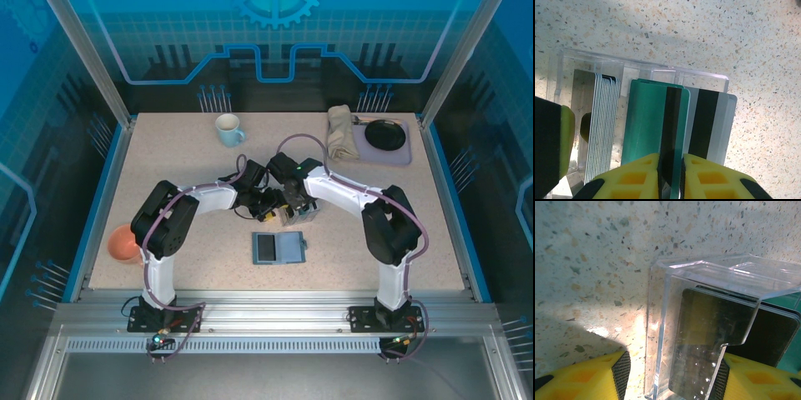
what move, relative to the hand itself, reaches the rack near [701, 272]
[millimetres] Answer in JSON. Use signs: + is left and up and forward.
Answer: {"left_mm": -16, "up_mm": 47, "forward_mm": 17}
